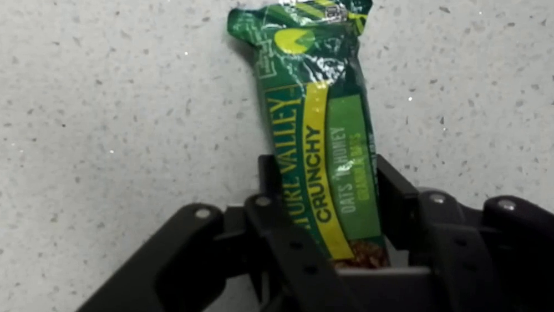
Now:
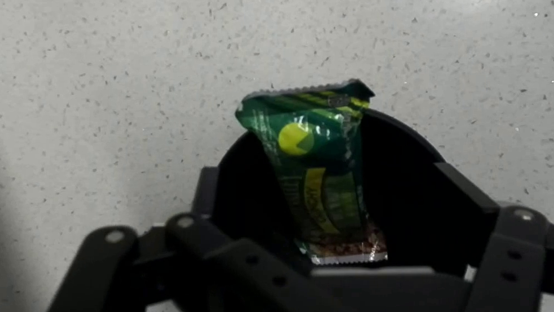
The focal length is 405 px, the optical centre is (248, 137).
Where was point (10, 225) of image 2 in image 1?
out of view
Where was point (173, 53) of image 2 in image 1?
out of view
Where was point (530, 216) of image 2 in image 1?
on the gripper
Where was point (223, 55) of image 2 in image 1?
out of view
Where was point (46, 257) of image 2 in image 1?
out of view
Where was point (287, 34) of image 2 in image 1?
out of view
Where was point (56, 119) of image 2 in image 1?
out of view
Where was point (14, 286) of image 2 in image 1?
out of view
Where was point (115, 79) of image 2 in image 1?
out of view
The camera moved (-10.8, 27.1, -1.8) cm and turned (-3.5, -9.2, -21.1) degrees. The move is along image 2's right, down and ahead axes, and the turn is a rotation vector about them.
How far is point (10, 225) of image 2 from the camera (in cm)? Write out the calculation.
Match in image 1: out of view, so can't triangulate
Depth by eye ≈ 30.2 cm
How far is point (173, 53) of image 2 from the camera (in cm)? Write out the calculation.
Match in image 1: out of view, so can't triangulate
Depth by eye ≈ 25.8 cm
